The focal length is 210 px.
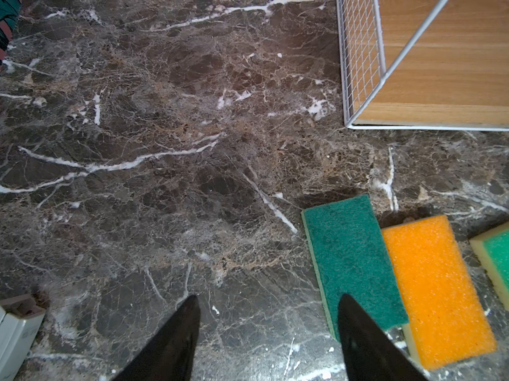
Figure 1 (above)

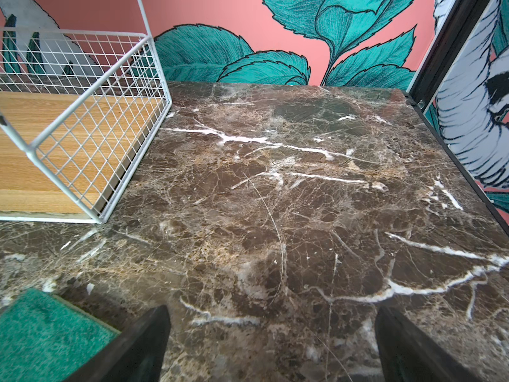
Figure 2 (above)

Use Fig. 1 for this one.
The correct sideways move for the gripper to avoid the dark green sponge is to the left.
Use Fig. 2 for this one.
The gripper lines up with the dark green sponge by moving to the left.
